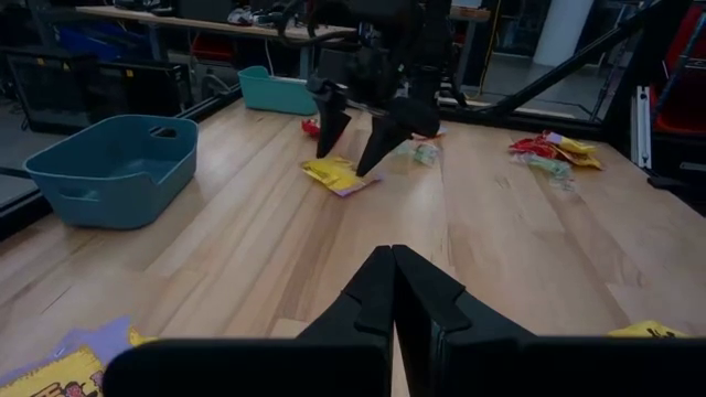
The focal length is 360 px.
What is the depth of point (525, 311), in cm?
28.6
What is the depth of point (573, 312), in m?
0.290
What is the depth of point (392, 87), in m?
0.415
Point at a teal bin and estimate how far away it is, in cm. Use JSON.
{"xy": [273, 94], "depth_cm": 63.8}
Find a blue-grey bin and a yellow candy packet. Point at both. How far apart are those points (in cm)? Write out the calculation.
Blue-grey bin: at (111, 196), depth: about 30.2 cm
Yellow candy packet: at (332, 171), depth: about 45.1 cm
Difference across the image: about 18.2 cm
Depth difference = 45.1 - 30.2 = 14.9 cm
Total distance = sqrt(difference across the image^2 + depth difference^2) = sqrt(18.2^2 + 14.9^2) = 23.5 cm
